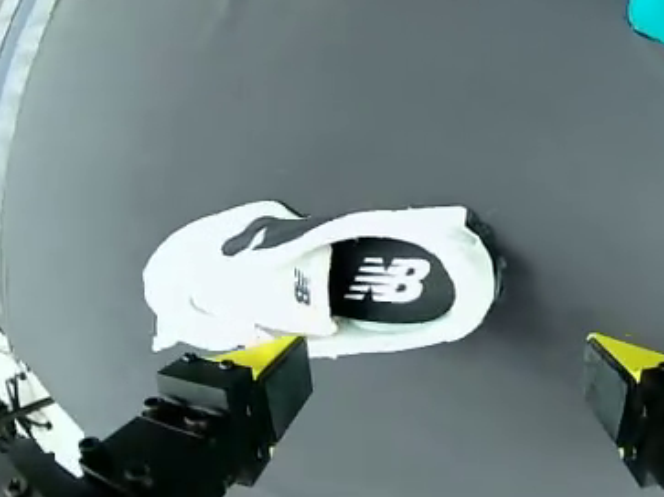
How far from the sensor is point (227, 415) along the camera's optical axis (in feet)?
0.260

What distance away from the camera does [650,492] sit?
9.03 inches

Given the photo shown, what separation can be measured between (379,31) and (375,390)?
11.72 inches

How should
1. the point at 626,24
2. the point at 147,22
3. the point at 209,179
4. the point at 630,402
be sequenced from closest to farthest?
the point at 630,402 → the point at 626,24 → the point at 209,179 → the point at 147,22

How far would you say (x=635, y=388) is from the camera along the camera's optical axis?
6.5 centimetres

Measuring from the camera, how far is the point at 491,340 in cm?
27.2

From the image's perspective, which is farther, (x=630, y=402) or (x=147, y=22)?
(x=147, y=22)

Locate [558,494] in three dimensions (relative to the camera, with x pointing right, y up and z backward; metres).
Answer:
(0.186, -0.244, -0.262)

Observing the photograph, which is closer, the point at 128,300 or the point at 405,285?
the point at 405,285

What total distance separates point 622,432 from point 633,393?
0.043ft

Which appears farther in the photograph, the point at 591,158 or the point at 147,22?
the point at 147,22

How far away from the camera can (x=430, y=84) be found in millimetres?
271

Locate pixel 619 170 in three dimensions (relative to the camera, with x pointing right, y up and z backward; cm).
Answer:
(21.5, 5.6, -22.7)

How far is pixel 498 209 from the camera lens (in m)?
0.262

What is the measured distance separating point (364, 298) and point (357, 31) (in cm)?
21.6

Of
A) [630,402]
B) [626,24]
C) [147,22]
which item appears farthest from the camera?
[147,22]

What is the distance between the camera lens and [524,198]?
0.255 metres

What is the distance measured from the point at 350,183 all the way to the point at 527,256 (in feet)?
0.485

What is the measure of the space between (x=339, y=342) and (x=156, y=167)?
269 millimetres

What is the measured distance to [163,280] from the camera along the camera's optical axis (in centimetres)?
29.7

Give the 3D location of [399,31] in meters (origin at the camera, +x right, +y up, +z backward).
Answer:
(0.047, 0.177, -0.276)

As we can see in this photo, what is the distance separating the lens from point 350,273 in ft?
0.866

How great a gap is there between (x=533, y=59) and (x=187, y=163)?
0.323 meters
